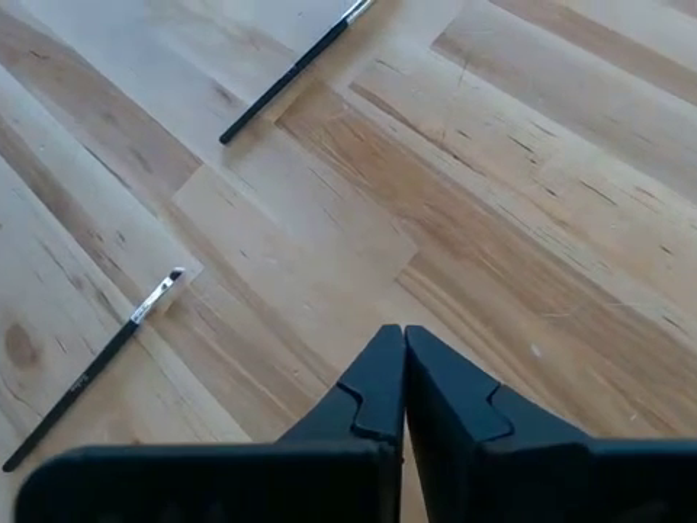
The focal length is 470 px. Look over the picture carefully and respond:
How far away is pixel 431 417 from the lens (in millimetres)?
79

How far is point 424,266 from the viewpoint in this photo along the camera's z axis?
0.24m

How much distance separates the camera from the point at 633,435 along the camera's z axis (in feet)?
0.64

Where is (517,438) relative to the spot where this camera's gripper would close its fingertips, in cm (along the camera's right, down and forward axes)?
(0.7, 0.3, -5.1)

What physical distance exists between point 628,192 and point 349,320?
0.15 meters

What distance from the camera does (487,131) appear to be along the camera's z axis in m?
0.25

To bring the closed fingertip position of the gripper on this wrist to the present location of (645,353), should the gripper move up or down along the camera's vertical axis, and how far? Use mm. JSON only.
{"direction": "down", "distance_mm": 22}

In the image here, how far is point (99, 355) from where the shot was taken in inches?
10.45

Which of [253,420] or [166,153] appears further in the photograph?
[166,153]

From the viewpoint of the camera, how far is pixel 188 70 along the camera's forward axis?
0.31 m

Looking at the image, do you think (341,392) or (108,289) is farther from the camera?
(108,289)

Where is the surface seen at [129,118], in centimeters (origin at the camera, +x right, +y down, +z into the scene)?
(-14.2, -9.3, 30.9)

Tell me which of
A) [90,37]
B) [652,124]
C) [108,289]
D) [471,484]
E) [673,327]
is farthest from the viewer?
[90,37]

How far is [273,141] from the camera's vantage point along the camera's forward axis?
0.28 metres

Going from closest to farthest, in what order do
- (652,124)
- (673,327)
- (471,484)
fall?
(471,484)
(673,327)
(652,124)

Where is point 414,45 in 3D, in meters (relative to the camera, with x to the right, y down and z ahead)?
(0.039, -0.126, 0.272)

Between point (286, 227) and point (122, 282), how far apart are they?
0.339ft

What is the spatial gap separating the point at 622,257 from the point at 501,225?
5.7 centimetres

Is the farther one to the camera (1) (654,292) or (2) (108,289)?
(2) (108,289)

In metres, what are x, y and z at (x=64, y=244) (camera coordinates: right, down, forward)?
(-0.175, -0.010, 0.294)

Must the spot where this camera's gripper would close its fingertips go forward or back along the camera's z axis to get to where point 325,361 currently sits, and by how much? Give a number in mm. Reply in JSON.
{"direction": "forward", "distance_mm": 126}

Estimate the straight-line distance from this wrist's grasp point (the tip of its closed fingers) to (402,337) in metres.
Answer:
0.01

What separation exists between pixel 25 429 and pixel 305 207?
7.87 inches

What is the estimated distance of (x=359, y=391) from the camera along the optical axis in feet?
0.23

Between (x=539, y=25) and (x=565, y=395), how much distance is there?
198 millimetres

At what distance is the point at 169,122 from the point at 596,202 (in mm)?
253

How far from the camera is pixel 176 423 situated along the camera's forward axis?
0.803 ft
